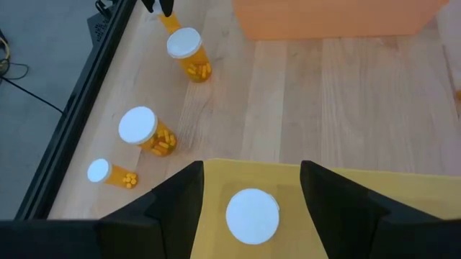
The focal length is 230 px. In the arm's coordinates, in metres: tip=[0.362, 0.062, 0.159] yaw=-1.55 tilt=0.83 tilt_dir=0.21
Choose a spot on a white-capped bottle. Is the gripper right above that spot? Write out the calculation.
White-capped bottle: pixel (253, 214)
Spot straight below the gripper: (269, 204)
Error right in the picture: about -0.013 m
Error up in the picture: about -0.008 m
Picture right, in the arm's axes = (cos(yaw), sin(yaw)) = (cos(-1.55), sin(-1.55)) = (0.021, -1.000)
Picture up, in the arm's axes = (-sin(yaw), cos(yaw)) = (1.000, 0.021)
Move = error right * picture right + error up * picture up = -0.013 * (0.021, -1.000) + (-0.008) * (1.000, 0.021) = (-0.008, 0.013) m
Target = tip + move = (0.362, 0.062) + (-0.008, 0.013) = (0.354, 0.075) m
Length of the move = sqrt((-0.008)^2 + 0.013^2) = 0.015 m
Lined up (within 0.02 m)? 0.015 < 0.02, so yes
